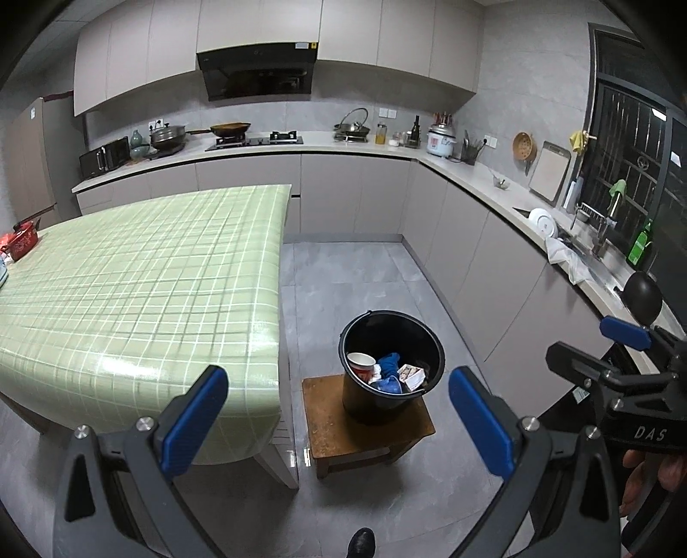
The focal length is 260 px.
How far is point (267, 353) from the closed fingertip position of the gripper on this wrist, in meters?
0.187

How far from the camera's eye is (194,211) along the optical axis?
0.592m

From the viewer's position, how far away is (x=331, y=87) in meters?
1.731

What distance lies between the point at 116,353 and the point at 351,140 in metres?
2.139

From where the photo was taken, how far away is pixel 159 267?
407 millimetres

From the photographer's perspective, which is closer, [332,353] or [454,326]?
[332,353]

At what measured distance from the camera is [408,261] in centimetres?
205.8

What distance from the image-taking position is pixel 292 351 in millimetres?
1333

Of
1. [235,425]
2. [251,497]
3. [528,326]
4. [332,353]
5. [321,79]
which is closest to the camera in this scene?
[235,425]

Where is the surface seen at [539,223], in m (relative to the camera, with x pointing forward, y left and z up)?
(0.924, -0.959, 0.326)

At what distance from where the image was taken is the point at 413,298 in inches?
68.17

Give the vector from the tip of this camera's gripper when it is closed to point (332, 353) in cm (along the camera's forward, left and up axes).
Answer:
(122.0, 1.1, -28.1)

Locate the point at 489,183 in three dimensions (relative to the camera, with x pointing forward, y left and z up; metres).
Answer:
(1.337, -0.966, 0.683)

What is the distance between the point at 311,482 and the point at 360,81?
8.943 feet

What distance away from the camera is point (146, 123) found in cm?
156.8

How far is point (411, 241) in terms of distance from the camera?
2026 mm

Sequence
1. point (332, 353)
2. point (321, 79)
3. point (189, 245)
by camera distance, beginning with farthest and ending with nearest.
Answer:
1. point (321, 79)
2. point (332, 353)
3. point (189, 245)

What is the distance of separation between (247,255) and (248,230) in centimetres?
9.6

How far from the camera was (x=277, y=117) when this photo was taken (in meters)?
1.865

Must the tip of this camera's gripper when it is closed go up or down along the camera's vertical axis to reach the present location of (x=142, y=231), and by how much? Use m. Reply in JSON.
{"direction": "up", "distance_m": 0.189}

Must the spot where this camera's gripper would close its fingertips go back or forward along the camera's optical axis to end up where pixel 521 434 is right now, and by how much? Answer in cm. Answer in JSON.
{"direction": "back", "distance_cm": 7.2}

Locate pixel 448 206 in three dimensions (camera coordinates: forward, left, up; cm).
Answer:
(144.6, -69.6, 53.0)

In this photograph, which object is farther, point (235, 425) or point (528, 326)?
point (528, 326)

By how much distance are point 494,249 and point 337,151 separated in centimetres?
123.6

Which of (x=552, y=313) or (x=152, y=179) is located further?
(x=152, y=179)

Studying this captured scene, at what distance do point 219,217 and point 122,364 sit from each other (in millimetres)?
417

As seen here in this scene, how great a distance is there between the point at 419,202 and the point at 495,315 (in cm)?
104.8
